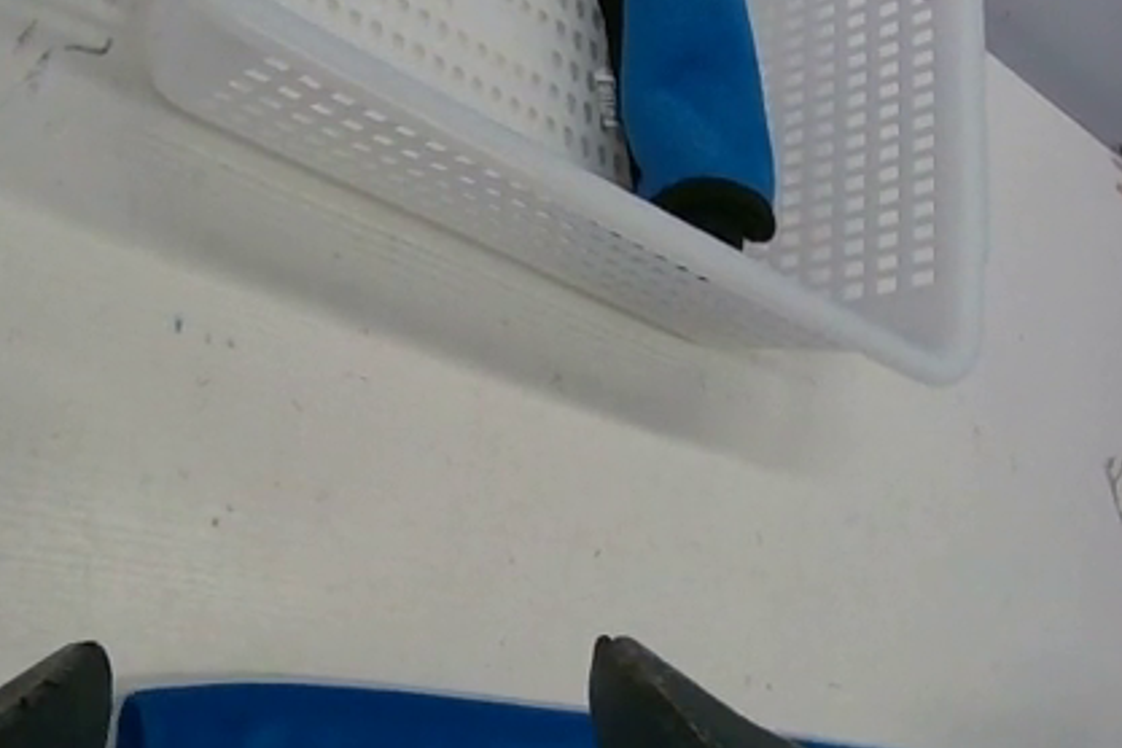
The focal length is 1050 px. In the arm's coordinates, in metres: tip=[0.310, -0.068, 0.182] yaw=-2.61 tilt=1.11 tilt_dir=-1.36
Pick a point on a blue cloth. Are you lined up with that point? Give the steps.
Blue cloth: at (695, 117)
Where the gripper would land, going straight down: (39, 658)
Offset right in the image ~ 0.227 m
Offset up in the image ~ 0.212 m
Image right, in the arm's axes = (cos(yaw), sin(yaw)) = (cos(-2.61), sin(-2.61)) = (-0.862, -0.507)
Image up, in the arm's axes = (-sin(yaw), cos(yaw)) = (0.507, -0.862)
Move = offset right * image right + offset up * image up = 0.227 * (-0.862, -0.507) + 0.212 * (0.507, -0.862) = (-0.088, -0.298) m
Goal = tip + move = (0.310, -0.068) + (-0.088, -0.298) = (0.222, -0.366) m
Distance to move = sqrt((-0.088)**2 + (-0.298)**2) = 0.311 m
Lined up (within 0.02 m)? 0.311 >= 0.02, so no
